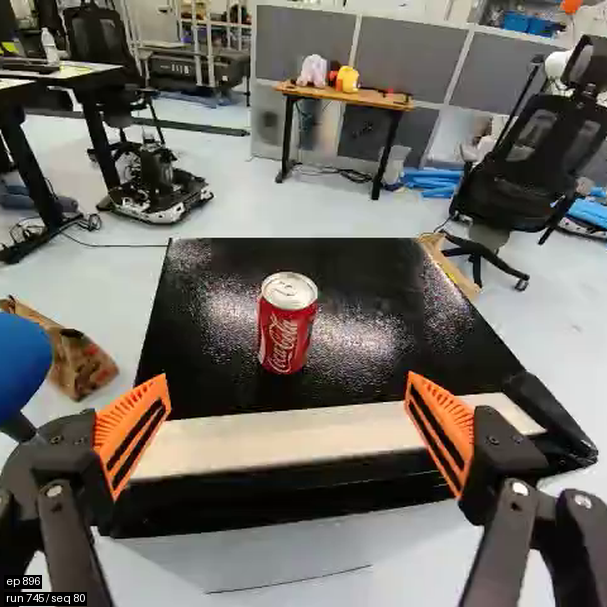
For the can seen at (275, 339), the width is 2 inches.
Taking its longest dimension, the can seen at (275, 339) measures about 4 inches.
